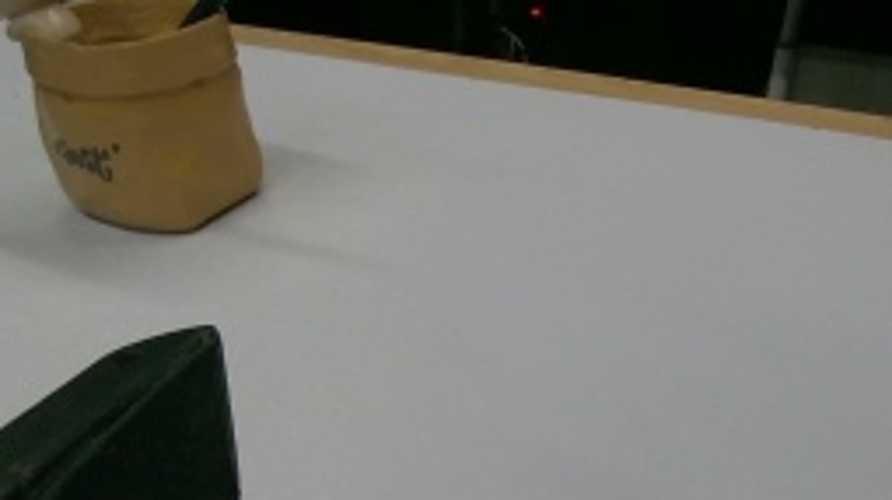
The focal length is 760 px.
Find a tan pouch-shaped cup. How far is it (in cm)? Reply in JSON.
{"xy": [141, 103], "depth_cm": 27.5}
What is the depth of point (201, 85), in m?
0.286
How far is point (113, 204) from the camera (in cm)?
29.9
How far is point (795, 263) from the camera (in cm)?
28.7
